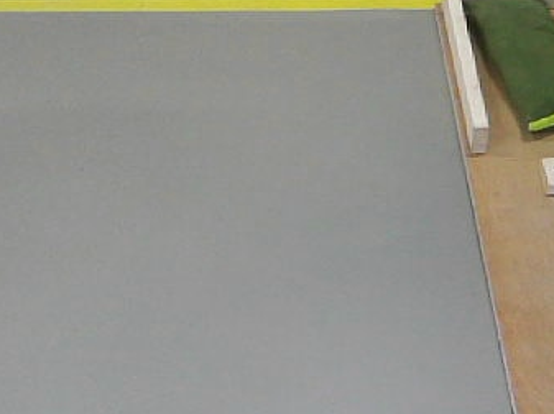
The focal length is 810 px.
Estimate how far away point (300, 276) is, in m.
1.572
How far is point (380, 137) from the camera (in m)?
1.832
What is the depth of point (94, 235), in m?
1.650
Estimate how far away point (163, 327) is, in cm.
150.3
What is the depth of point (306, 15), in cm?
209.2
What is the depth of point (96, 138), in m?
1.827
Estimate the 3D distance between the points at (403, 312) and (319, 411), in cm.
25.6
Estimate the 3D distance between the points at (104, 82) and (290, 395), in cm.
98.7
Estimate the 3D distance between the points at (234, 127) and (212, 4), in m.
0.460
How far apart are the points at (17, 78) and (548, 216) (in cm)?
129.5
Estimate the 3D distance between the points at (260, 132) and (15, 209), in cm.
55.2
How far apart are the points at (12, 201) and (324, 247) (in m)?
0.685
